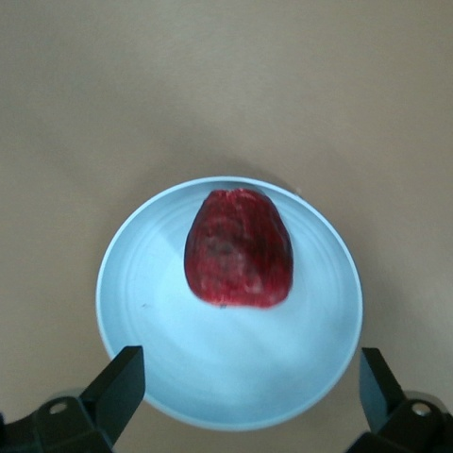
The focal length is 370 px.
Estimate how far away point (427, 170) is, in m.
0.277
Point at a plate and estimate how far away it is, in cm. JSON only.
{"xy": [243, 381], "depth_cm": 30.1}
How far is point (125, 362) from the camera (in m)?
0.133
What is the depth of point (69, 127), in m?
0.277
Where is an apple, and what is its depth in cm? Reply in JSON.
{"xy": [239, 249], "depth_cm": 22.2}
